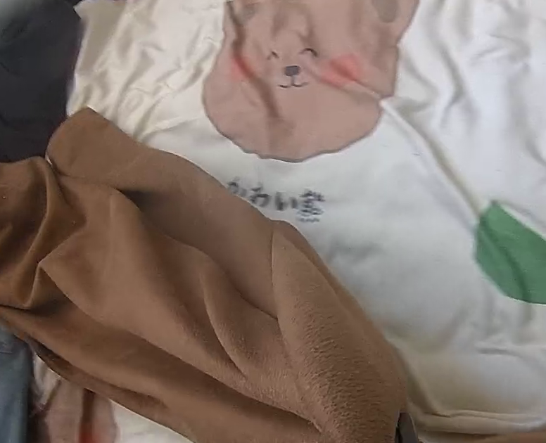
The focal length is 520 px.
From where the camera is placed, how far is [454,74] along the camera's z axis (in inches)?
13.72

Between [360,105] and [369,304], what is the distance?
0.494 ft

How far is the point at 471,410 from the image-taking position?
27.4 centimetres

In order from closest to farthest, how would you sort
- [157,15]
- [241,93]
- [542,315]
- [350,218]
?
[542,315]
[350,218]
[241,93]
[157,15]

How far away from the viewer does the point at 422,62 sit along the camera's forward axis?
1.203 feet

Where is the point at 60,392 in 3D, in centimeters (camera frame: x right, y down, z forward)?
(-23.8, 17.2, 51.4)

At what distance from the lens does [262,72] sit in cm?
45.4

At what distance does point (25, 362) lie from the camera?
0.54 m

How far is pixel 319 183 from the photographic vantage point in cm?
38.8

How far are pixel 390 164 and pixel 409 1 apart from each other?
148 millimetres

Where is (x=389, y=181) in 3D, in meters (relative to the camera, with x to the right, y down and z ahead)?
(0.079, -0.028, 0.354)

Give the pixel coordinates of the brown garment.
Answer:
(160, 282)

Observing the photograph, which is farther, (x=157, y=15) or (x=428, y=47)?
(x=157, y=15)

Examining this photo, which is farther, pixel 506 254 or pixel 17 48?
pixel 17 48

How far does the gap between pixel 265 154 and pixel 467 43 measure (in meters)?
0.18

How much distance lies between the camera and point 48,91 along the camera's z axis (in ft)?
1.98

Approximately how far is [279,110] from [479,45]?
0.17 meters

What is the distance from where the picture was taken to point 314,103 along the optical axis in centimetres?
41.1
